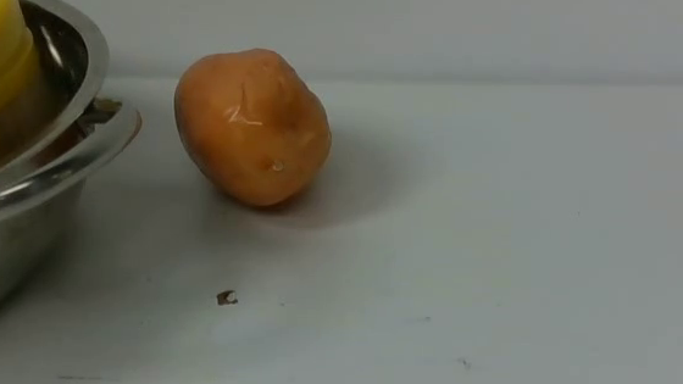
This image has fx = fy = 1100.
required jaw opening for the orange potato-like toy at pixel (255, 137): 7.0 cm
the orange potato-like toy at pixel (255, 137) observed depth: 44.5 cm
